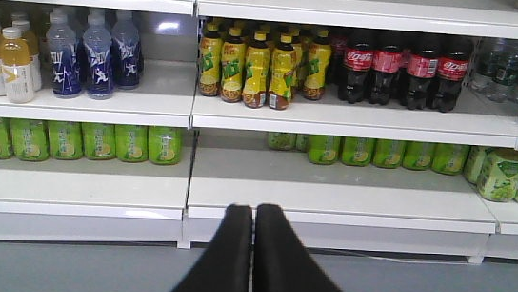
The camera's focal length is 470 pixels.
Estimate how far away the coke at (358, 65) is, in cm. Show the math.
Real size ≈ 7.4 cm
Opposite edges: (344, 63), (370, 68)
Size in the image = √((370 − 344)² + (68 − 63)²) = 26 px
Depth = focal length × real size ÷ size in the image = 470 × 7.4 ÷ 26 = 133.8 cm
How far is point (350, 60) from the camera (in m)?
1.321
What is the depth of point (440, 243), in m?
1.388
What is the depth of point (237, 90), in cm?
129.6
